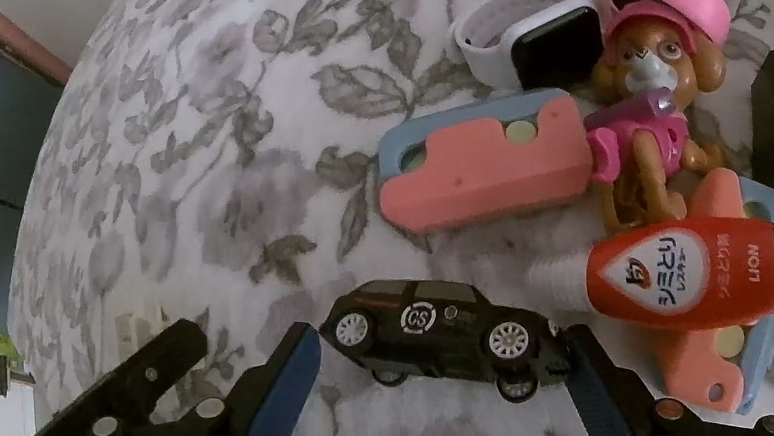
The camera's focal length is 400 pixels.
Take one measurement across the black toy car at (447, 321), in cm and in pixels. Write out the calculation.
Real size ≈ 2.7 cm
Endpoints: (441, 377), (453, 282)
Size in the image = sqrt((453 - 441)^2 + (377 - 282)^2) = 96 px
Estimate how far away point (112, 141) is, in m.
0.258
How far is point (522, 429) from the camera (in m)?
0.115
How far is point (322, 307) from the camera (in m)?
0.149
